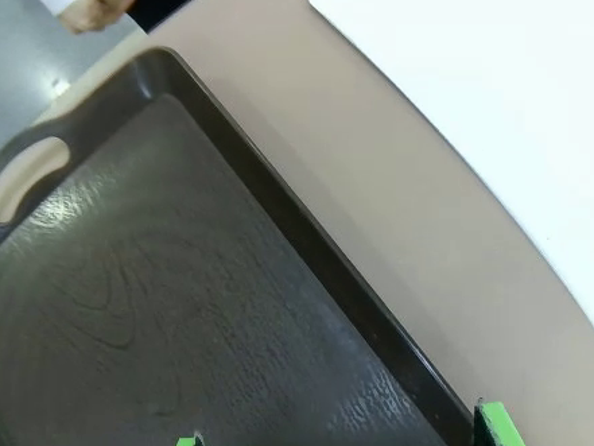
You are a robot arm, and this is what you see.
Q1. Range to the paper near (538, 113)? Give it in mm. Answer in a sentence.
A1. The paper near (538, 113) appears at a camera distance of 268 mm.

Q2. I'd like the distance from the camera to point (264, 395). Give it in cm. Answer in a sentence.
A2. Point (264, 395) lies at roughly 24.8 cm from the camera.

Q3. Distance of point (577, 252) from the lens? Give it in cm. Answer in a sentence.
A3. The distance from the camera to point (577, 252) is 24.3 cm.

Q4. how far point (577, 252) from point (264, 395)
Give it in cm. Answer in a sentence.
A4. Point (264, 395) lies at a distance from point (577, 252) of about 19.1 cm.

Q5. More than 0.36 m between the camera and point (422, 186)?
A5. No.

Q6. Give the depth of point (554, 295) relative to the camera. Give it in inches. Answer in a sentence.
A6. Point (554, 295) sits 9.4 in from the camera.

